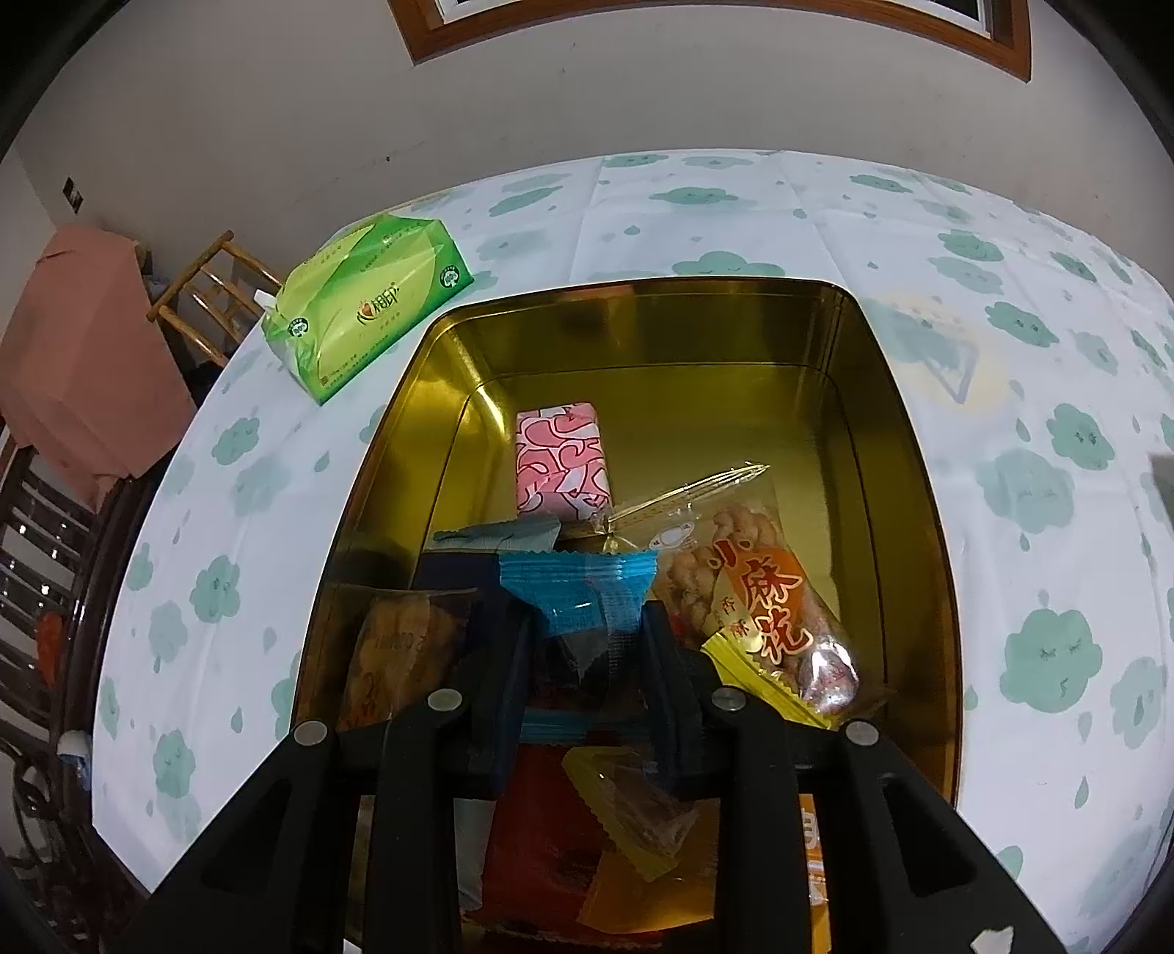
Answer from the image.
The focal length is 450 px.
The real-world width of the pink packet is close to 3 cm.
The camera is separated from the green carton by 24 cm.
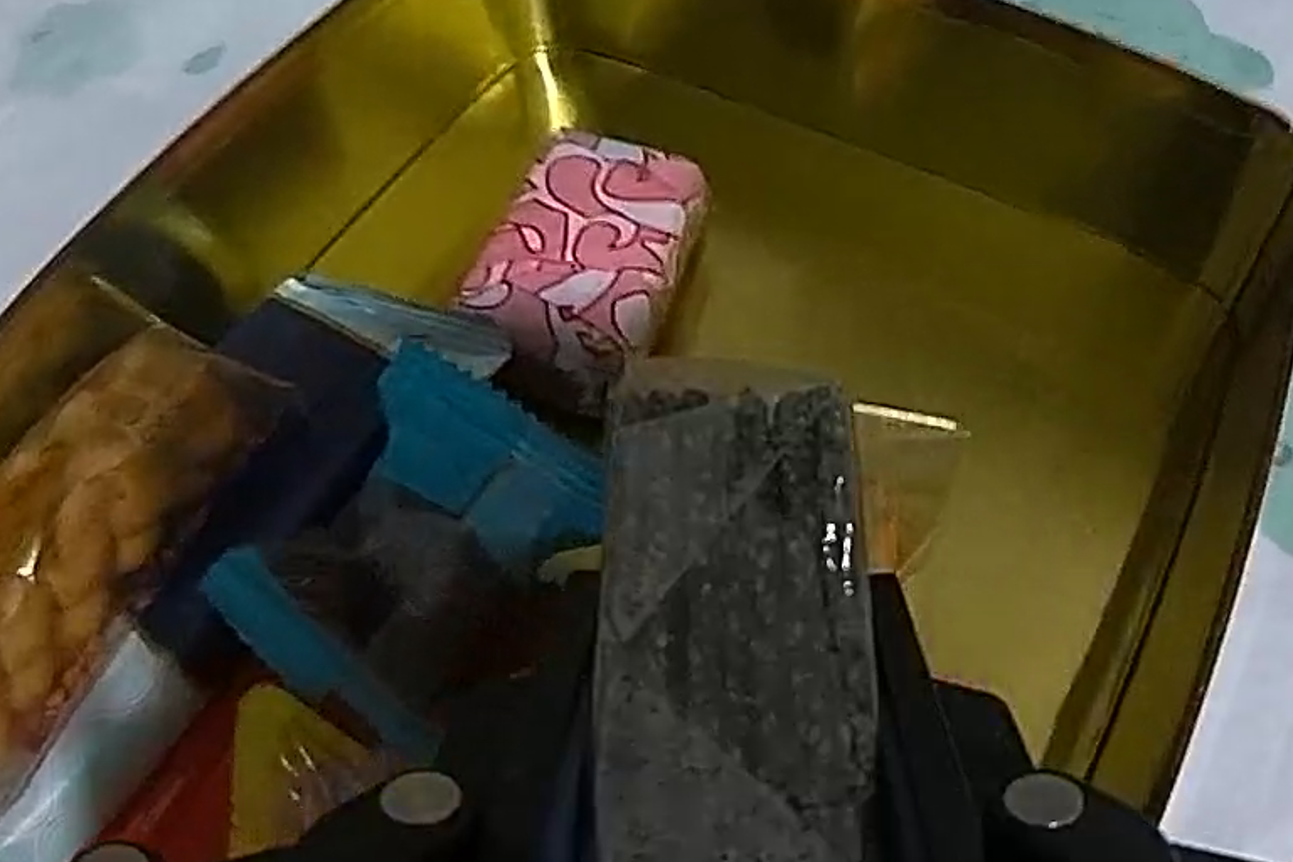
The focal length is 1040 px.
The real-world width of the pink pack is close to 3 cm.
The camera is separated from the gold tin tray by 21 cm.
